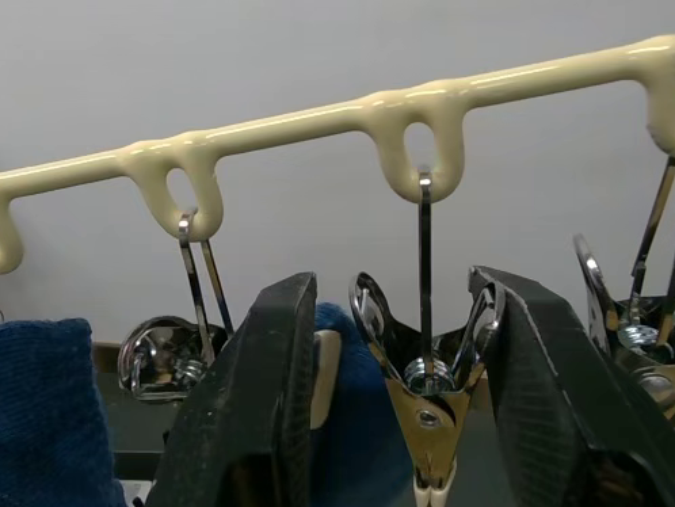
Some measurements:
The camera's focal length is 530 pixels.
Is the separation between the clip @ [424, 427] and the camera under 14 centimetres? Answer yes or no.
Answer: Yes
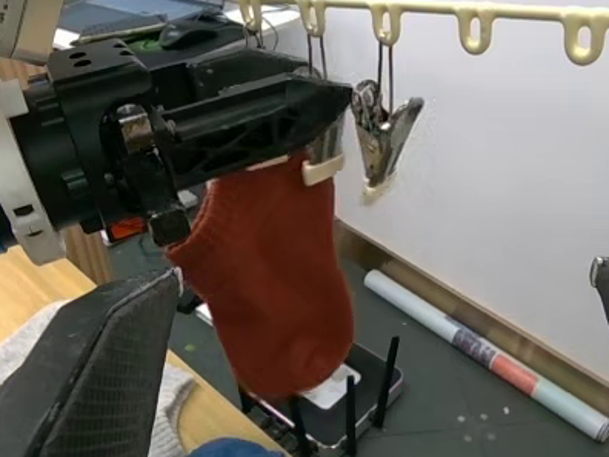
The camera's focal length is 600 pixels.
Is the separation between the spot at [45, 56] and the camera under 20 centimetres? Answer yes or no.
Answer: Yes
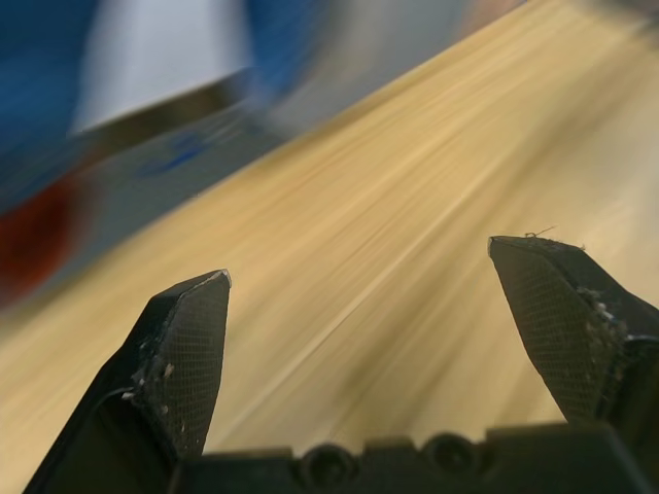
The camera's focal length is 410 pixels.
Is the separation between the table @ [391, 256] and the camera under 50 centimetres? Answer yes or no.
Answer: Yes
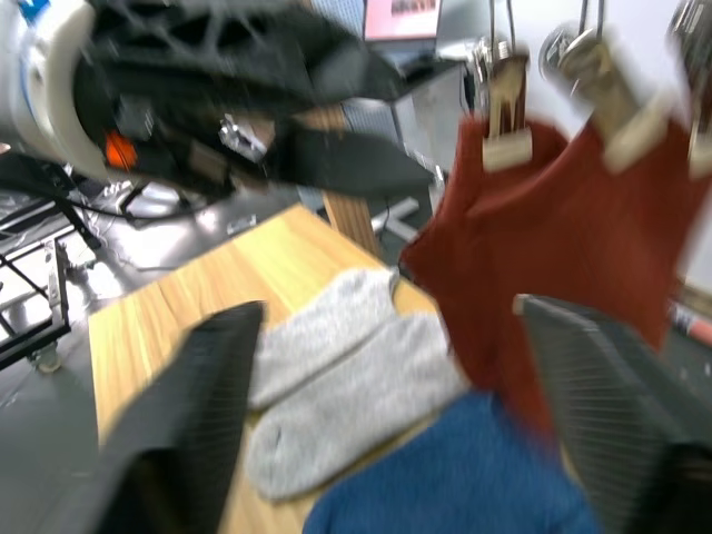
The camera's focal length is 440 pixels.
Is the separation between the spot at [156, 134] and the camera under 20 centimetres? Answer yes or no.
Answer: Yes
